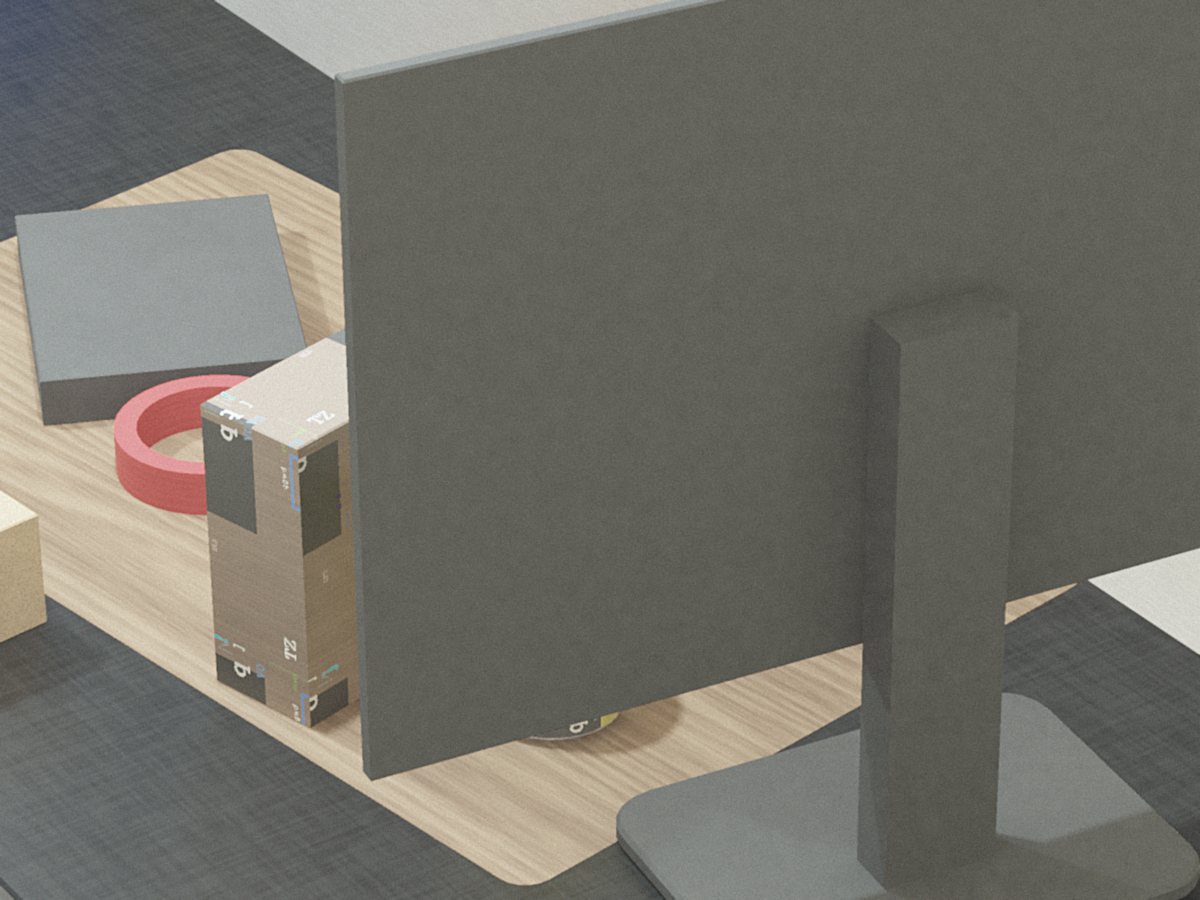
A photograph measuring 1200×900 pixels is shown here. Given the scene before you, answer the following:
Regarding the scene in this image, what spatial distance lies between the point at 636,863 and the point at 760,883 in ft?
0.20

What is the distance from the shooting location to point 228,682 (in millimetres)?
2142

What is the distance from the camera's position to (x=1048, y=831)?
2.02 m

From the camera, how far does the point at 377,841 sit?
2.04 meters

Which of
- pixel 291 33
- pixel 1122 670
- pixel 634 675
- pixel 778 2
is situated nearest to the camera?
pixel 778 2

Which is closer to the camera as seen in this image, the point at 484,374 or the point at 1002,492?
the point at 484,374

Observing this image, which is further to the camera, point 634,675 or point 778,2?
point 634,675

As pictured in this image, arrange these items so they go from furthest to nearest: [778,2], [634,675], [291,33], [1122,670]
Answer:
1. [291,33]
2. [1122,670]
3. [634,675]
4. [778,2]

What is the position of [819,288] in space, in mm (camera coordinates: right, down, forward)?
(88, -65, 1850)

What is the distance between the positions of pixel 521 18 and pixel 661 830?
95.04 inches

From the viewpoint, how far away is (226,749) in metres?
2.10

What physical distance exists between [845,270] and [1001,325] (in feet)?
0.23

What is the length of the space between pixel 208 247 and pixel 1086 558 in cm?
65.5

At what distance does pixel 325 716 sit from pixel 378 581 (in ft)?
1.02

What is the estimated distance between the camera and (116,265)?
8.027ft

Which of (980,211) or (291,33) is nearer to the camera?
(980,211)

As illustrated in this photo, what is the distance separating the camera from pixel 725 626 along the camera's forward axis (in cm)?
191.1

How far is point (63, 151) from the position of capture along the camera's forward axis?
103.34 inches

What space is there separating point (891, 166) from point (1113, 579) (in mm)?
1692

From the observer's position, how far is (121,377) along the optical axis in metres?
2.35

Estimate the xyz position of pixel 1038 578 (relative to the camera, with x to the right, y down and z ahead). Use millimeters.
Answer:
(189, 55, 1978)

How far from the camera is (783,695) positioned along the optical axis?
7.003 ft

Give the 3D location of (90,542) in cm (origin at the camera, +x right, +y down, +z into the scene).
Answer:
(-25.0, 4.5, 225.6)
